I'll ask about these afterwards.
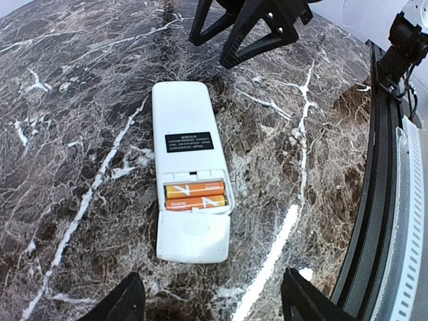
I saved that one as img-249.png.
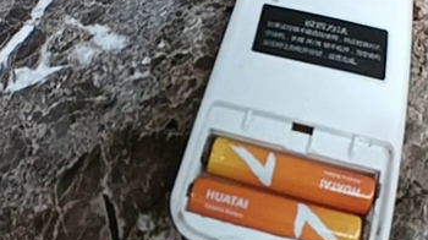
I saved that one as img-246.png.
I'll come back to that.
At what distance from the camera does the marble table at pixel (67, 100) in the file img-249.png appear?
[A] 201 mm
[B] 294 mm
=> [A]
